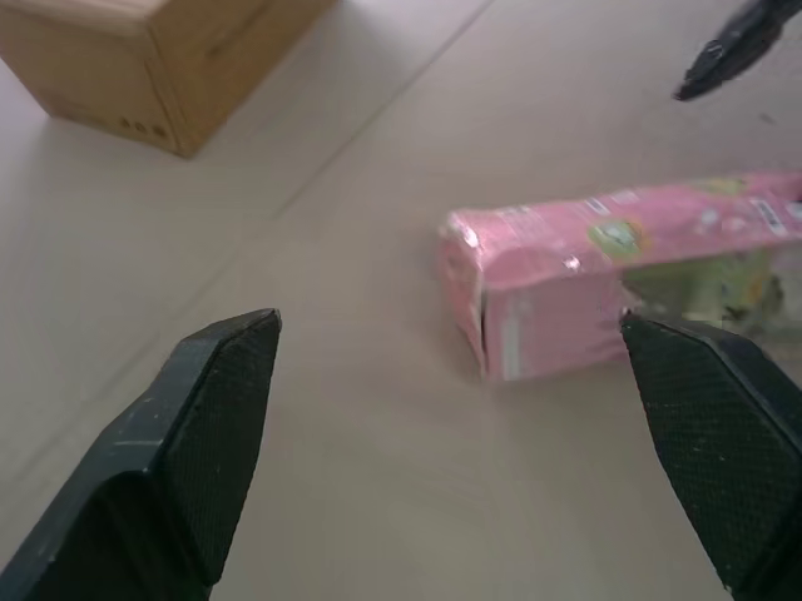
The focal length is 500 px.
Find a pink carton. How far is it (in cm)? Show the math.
Position in the image: (541, 278)
Opposite edges: (448, 300), (777, 258)
Span in pixels = √((777 - 448)² + (300 - 258)²) = 332 px
Actual span ≈ 14.1 cm
Depth = focal length · actual span / span in pixels = 500 · 14.1 / 332 = 21.2 cm
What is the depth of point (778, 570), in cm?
6.1
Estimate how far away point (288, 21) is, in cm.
32.9
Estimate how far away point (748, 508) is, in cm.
6.4
